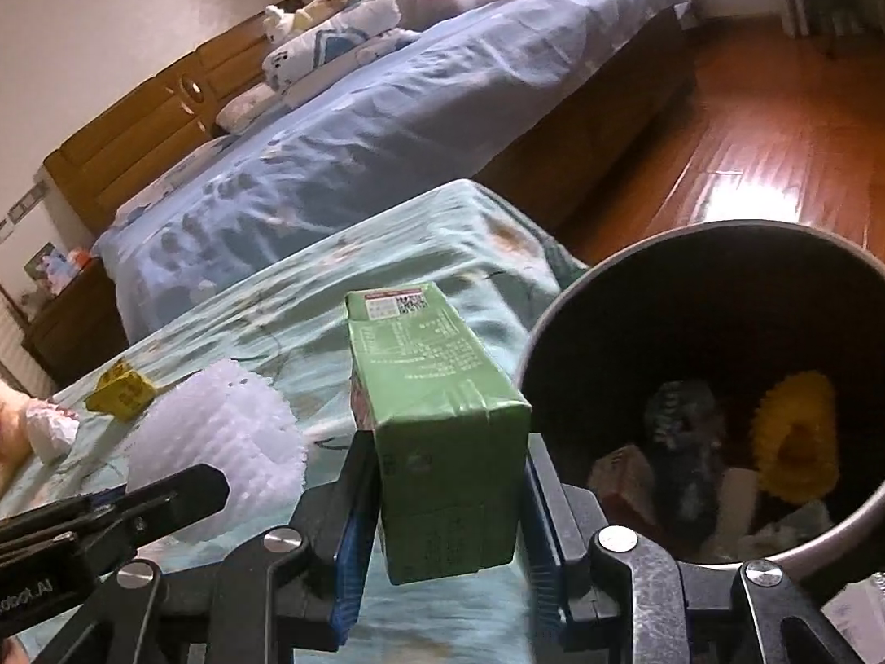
If the wrist turned the camera toward the round trash bin located at (738,305), would it be turning left or right?
Options: left | right
right
If this photo were rotated a quarter turn anticlockwise, which part would the round trash bin located at (738,305) end up in, bottom or top?
Options: bottom | top
top
